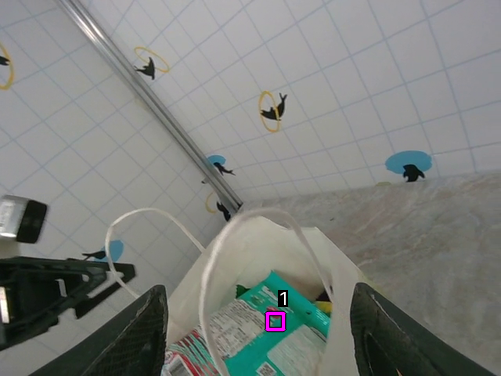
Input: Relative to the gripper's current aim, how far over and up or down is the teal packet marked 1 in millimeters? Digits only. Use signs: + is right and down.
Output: [+17, +172]
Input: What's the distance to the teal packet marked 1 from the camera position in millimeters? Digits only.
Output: 295
